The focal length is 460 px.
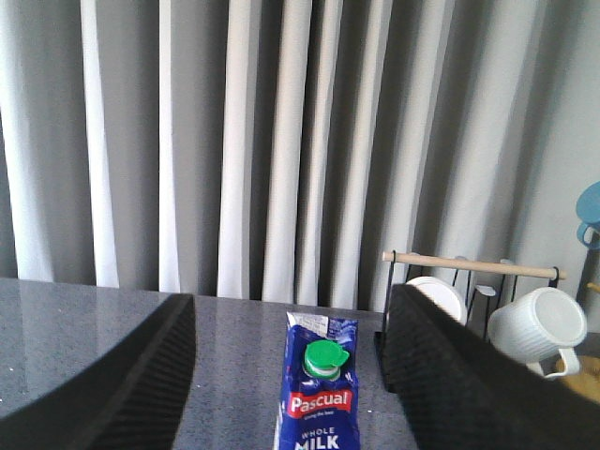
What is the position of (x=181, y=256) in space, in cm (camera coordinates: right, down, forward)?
(-21.4, 9.4, 82.7)

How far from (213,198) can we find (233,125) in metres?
0.154

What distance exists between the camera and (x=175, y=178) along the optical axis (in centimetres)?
77.9

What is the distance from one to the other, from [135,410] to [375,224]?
30.16 inches

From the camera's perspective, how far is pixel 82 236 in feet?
2.879

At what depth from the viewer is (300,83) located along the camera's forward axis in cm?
73.8

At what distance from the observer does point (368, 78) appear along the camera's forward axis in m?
0.727

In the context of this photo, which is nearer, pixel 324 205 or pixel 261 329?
pixel 261 329

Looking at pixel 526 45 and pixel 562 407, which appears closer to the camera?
pixel 562 407

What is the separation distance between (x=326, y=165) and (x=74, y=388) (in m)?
0.725

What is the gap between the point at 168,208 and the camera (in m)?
0.798

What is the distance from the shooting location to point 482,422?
0.071 m

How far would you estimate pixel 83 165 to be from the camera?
834 mm

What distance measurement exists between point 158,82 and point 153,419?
0.790m

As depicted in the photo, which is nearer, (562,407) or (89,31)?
(562,407)

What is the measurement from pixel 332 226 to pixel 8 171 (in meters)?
0.563

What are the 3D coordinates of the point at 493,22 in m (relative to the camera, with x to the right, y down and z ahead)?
(0.292, -0.274, 0.700)

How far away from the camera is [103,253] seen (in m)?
0.832

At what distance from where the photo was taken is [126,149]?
0.788 metres

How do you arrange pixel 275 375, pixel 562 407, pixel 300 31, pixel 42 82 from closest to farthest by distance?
1. pixel 562 407
2. pixel 275 375
3. pixel 300 31
4. pixel 42 82

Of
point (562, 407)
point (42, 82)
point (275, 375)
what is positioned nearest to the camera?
point (562, 407)

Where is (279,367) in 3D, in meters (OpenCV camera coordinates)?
(-0.030, 0.236, 0.665)

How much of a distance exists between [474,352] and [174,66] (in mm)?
726
